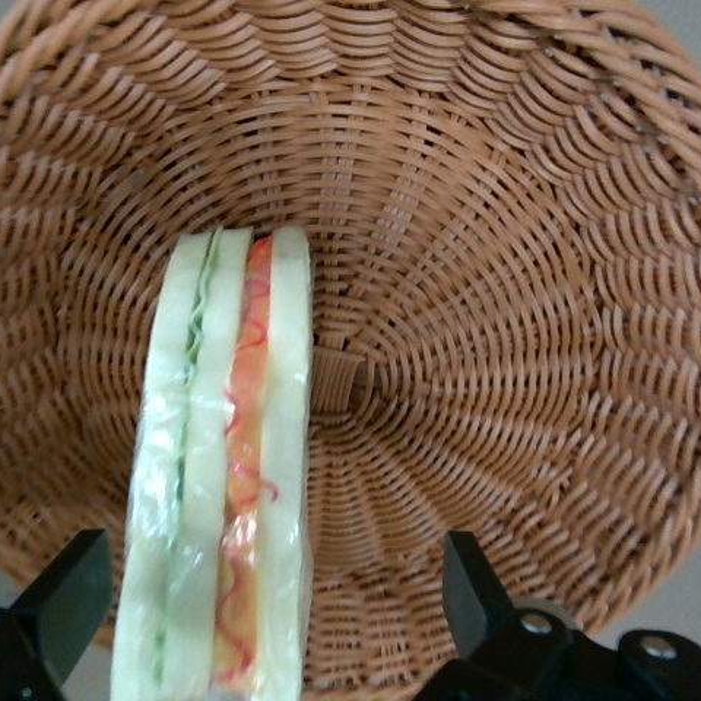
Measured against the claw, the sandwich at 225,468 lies left.
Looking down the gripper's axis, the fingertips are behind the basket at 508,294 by 6.5 cm.
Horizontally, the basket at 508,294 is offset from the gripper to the right.
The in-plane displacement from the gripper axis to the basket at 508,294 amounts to 8.3 cm right and 6.7 cm up.
